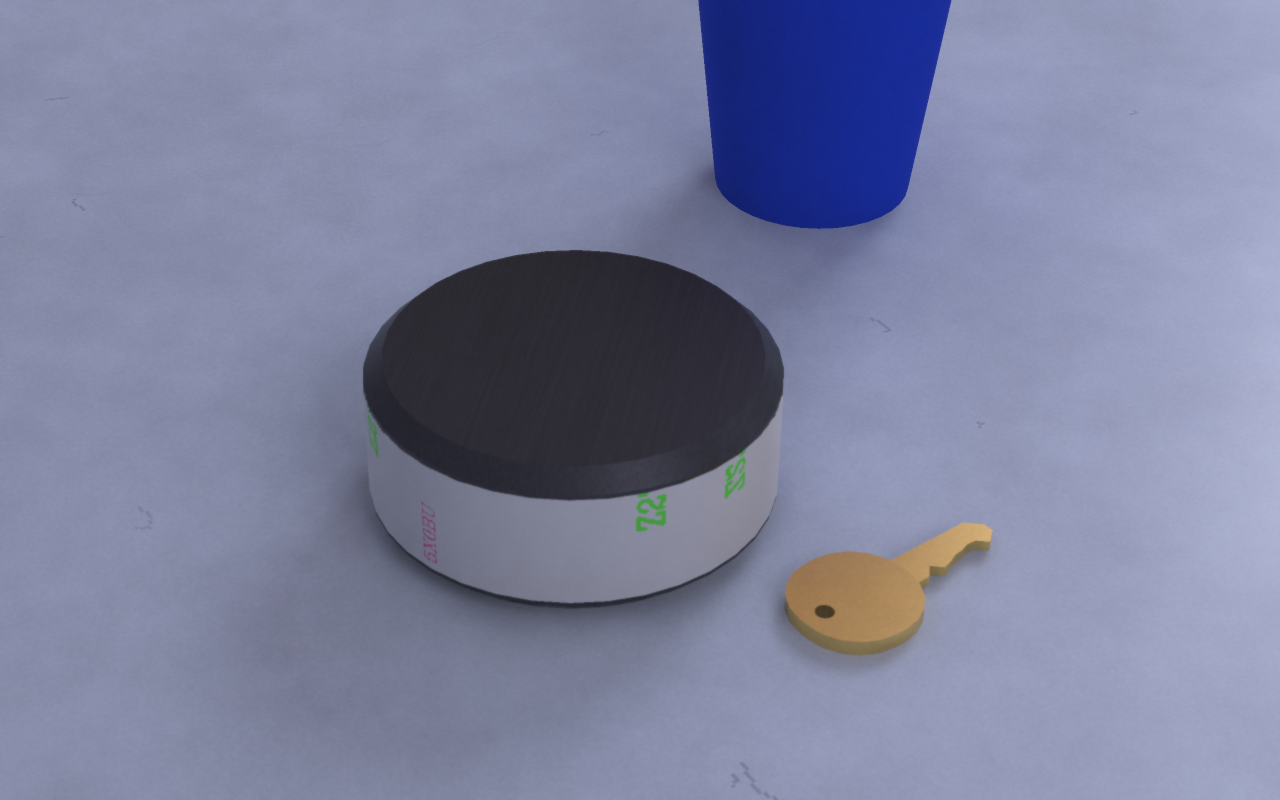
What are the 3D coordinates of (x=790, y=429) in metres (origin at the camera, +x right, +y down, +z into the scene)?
(0.033, 0.006, 0.499)

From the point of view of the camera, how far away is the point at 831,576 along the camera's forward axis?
1.486 ft

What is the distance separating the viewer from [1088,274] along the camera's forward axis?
0.552 m

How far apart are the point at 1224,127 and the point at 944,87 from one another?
0.076 meters

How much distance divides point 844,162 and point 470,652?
6.99 inches

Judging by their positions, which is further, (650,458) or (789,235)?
(789,235)

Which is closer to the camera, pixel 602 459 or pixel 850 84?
pixel 602 459

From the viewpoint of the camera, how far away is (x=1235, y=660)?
1.443 feet

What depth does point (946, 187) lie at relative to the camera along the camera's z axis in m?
0.586

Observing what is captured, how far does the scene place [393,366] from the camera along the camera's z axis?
455 mm

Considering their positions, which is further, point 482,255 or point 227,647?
point 482,255

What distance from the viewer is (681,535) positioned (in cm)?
44.1

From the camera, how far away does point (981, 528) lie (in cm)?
46.7

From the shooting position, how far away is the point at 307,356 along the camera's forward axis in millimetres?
519

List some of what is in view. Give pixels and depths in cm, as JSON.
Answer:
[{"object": "key", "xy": [873, 592], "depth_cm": 44.9}]

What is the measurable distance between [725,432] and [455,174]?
0.567 ft

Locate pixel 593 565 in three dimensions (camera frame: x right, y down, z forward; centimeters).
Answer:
(-0.9, 3.2, 43.8)

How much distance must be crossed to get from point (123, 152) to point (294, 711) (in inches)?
8.67
